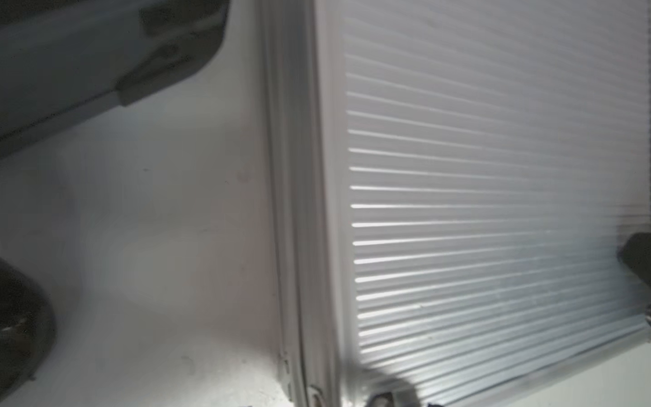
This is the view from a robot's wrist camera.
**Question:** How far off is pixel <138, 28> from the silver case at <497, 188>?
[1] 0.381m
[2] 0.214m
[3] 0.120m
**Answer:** [3] 0.120m

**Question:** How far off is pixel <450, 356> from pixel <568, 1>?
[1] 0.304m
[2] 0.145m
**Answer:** [2] 0.145m

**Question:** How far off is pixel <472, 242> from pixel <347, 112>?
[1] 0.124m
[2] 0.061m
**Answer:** [2] 0.061m

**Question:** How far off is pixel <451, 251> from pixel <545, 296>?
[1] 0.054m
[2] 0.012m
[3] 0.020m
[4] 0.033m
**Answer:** [1] 0.054m

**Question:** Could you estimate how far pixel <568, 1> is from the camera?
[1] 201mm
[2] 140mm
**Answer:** [2] 140mm

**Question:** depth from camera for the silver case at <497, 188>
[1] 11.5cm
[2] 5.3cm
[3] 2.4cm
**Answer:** [1] 11.5cm

